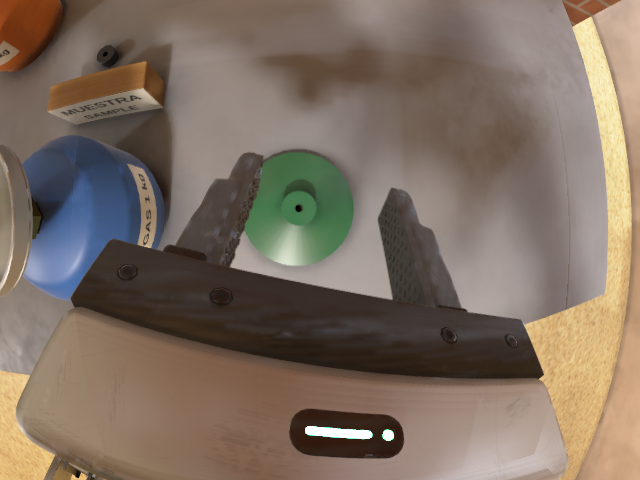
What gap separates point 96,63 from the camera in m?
0.27

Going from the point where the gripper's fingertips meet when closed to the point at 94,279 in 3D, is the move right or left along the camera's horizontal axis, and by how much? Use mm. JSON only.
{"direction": "left", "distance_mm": 47}

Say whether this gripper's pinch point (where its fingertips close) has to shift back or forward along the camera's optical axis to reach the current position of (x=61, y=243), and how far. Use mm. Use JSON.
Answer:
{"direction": "forward", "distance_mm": 19}

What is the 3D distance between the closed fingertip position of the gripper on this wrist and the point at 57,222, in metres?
0.18

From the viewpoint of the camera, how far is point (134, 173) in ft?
0.75

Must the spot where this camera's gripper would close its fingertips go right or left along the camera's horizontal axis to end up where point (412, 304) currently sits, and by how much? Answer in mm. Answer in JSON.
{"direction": "right", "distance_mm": 20}

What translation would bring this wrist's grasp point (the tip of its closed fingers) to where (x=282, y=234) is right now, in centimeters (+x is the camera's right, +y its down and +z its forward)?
(-3.8, 2.0, 15.5)

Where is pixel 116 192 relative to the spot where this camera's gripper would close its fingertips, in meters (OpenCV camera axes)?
(-0.151, -0.010, 0.047)

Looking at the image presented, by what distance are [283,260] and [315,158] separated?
107 millimetres

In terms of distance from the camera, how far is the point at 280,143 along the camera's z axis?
1.023 feet

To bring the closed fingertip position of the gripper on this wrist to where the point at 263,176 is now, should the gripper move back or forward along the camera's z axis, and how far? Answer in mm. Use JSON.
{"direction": "forward", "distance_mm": 152}

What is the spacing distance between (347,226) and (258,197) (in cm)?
9.3

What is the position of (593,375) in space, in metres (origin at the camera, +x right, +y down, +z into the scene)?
(1.730, 0.857, 1.342)

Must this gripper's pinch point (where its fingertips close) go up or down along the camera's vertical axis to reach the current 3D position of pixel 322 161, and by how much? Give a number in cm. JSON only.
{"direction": "up", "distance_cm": 5.4}

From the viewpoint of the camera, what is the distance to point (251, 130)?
12.08 inches

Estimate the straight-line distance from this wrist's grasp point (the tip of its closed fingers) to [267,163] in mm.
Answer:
170

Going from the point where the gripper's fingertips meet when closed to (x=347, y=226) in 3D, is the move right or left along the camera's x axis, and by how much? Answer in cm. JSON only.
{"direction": "right", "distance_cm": 2.6}

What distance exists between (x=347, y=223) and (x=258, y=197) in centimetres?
9.2

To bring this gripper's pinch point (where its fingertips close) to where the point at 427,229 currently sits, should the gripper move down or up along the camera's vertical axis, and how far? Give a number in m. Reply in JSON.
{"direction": "down", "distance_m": 0.021}

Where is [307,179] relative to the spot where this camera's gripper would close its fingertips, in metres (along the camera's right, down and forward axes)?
(-0.014, -0.034, 0.155)
